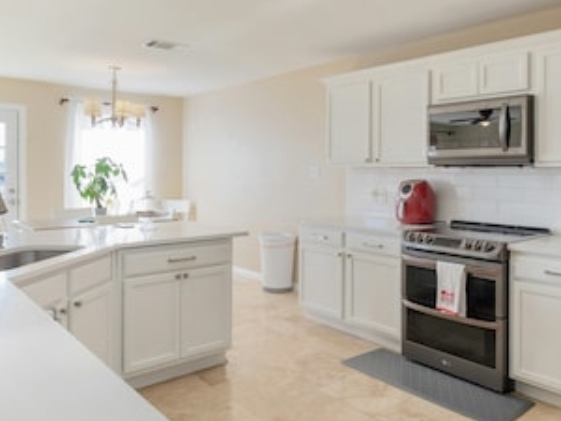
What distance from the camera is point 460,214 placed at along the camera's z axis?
371 centimetres

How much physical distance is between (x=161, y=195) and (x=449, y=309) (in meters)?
4.99

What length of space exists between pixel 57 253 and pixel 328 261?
198 centimetres

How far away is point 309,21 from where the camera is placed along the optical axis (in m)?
3.48

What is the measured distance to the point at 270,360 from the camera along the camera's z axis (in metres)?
3.53

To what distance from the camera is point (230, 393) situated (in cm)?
304

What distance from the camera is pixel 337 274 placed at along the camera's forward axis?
3.96m

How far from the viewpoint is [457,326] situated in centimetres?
307

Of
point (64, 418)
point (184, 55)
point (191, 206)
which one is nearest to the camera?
point (64, 418)

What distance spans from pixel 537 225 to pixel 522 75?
0.99 meters

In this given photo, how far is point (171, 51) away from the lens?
4.47m

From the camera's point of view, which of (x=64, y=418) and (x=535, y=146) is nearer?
(x=64, y=418)

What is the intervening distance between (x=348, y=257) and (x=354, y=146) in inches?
35.8

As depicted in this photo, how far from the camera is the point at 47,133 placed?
248 inches

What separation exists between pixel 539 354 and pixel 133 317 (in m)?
2.21

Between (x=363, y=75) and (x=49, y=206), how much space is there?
4.28 metres

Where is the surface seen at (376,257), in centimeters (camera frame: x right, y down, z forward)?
(70, 32, 365)

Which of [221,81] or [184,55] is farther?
[221,81]

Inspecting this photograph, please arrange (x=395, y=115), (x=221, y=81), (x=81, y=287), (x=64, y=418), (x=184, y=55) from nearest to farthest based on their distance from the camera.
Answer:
(x=64, y=418)
(x=81, y=287)
(x=395, y=115)
(x=184, y=55)
(x=221, y=81)

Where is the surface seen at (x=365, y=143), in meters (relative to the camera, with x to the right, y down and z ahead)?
(0.69, -0.55, 4.03)

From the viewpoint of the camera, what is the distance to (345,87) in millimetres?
4178

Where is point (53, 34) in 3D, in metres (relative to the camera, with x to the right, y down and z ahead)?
(-1.73, -1.37, 4.02)
